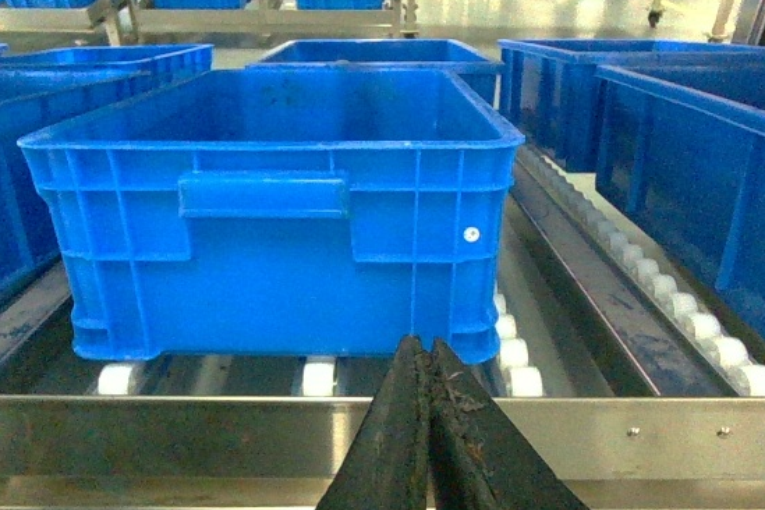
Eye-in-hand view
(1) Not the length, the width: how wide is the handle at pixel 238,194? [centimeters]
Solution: 2.8 cm
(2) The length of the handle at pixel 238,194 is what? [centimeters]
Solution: 10.2 cm
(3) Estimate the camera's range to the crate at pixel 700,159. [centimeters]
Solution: 52.6 cm
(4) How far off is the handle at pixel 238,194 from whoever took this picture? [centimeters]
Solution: 33.9 cm
